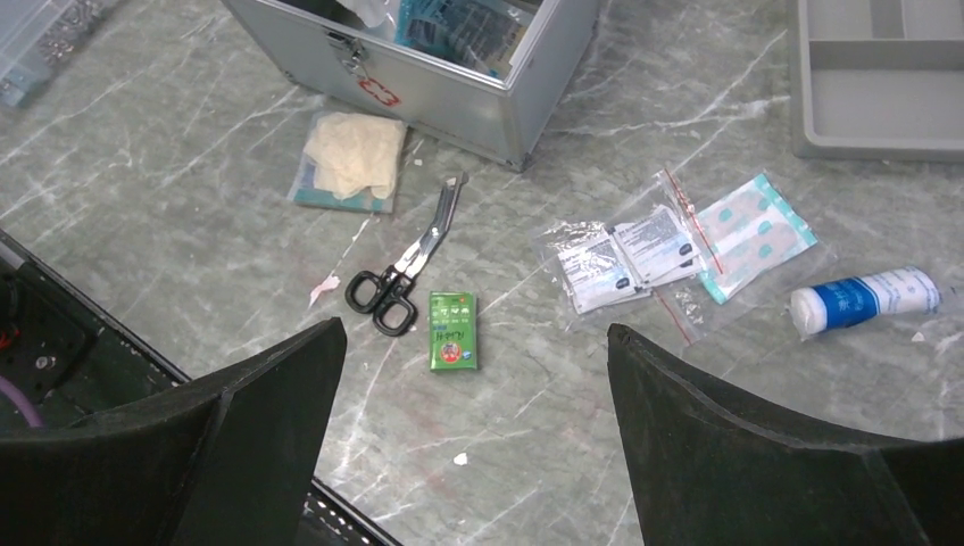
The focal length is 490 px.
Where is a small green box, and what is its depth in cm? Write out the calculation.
Position in the image: (450, 304)
Opposite edges: (451, 292), (453, 368)
Size in pixels = sqrt((453 - 451)^2 + (368 - 292)^2) = 76 px
True size ≈ 5.6 cm
Depth = focal length * true size / size in pixels = 490 * 5.6 / 76 = 36.1 cm
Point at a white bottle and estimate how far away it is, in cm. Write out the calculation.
Position in the image: (845, 302)
Opposite edges: (872, 275), (879, 314)
Size in pixels = sqrt((879 - 872)^2 + (314 - 275)^2) = 40 px
True size ≈ 2.7 cm
Depth = focal length * true size / size in pixels = 490 * 2.7 / 40 = 33.1 cm
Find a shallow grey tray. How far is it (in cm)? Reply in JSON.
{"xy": [874, 48], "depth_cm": 37.1}
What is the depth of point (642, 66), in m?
0.420
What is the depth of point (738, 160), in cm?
38.9
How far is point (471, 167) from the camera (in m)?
0.419
